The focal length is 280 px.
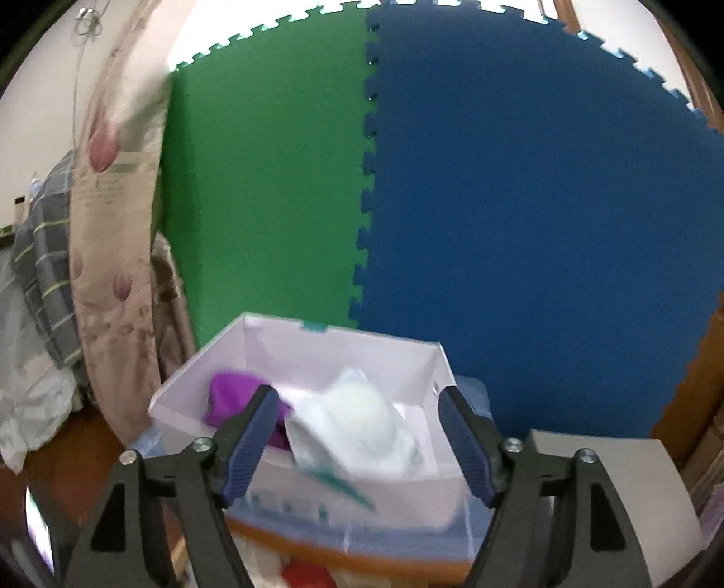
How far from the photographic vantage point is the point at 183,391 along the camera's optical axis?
23.8 centimetres

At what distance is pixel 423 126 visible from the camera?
0.393 m

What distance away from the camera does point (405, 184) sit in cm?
45.5

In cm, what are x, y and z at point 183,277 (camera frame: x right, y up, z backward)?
(-49.1, 9.4, -66.6)

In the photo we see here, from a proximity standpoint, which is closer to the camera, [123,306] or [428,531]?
[428,531]

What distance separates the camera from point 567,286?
436 mm

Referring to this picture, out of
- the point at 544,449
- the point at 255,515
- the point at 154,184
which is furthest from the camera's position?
the point at 154,184

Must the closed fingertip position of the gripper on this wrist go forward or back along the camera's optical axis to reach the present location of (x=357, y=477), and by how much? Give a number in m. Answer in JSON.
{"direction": "forward", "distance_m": 0.042}

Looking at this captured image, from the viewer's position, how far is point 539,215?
40.7 centimetres

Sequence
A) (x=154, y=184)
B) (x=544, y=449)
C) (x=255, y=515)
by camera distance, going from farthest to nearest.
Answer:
(x=154, y=184) → (x=544, y=449) → (x=255, y=515)

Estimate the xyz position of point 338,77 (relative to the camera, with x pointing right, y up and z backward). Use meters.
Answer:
(-0.038, 0.452, -0.393)

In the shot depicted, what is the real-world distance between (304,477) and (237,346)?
0.812ft

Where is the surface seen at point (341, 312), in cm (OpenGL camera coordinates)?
(-3.5, -0.4, -58.8)

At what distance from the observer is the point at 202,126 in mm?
498

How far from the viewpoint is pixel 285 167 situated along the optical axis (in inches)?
19.82

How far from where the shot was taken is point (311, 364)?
1.310 feet

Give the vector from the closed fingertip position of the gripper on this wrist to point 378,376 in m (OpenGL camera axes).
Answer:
(0.029, -0.061, -0.274)

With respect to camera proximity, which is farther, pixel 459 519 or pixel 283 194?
pixel 283 194

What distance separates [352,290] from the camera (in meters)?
0.564

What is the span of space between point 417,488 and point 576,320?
0.509m

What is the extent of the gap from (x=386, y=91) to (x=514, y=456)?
0.536m

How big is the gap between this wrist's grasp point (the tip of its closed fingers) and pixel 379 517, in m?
0.169

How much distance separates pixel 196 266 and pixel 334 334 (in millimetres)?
505

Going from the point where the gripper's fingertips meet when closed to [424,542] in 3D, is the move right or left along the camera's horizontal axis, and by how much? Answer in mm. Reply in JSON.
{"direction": "right", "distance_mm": 64}

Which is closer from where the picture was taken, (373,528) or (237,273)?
(373,528)

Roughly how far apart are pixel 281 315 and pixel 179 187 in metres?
0.457

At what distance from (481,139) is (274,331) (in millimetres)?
463
